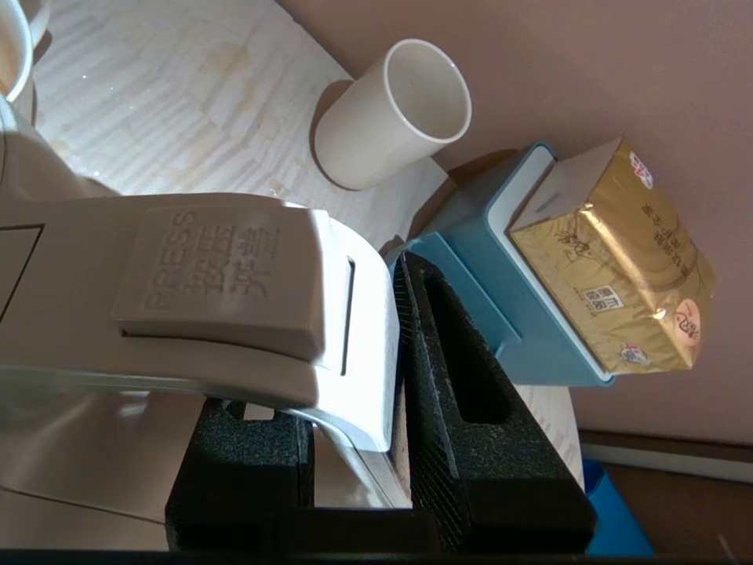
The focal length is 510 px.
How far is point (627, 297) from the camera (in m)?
0.320
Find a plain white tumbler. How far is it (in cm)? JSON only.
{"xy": [391, 113], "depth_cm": 30.8}
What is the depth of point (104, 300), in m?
0.067
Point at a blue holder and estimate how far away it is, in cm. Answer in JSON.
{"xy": [496, 289], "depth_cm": 37.2}
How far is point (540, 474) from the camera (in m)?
0.070
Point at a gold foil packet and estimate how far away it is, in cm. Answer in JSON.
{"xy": [614, 259], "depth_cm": 31.0}
